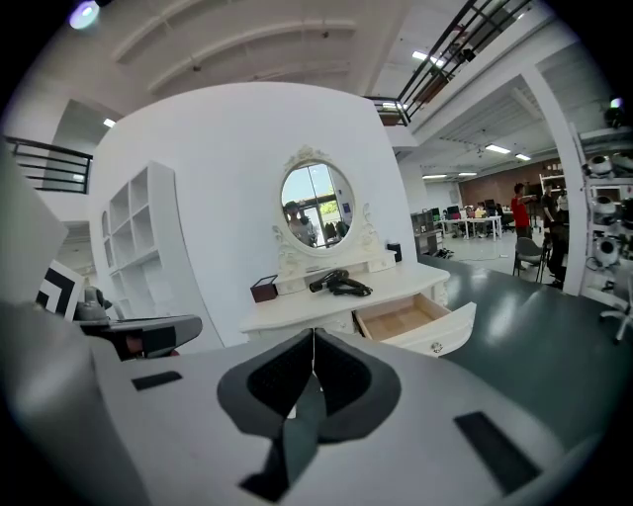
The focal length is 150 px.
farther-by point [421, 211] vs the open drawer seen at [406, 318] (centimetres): 307
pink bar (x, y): no pink bar in this image
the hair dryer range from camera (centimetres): 71
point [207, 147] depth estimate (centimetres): 81
